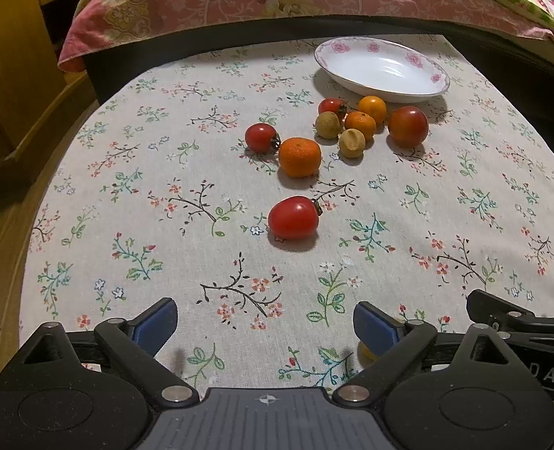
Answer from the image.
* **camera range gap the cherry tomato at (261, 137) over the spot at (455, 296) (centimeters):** 7.2
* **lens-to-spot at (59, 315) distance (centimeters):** 17.8
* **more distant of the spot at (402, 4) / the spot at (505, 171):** spot at (402, 4)
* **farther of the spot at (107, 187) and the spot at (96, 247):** spot at (107, 187)
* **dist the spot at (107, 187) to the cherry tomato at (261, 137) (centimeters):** 15.3
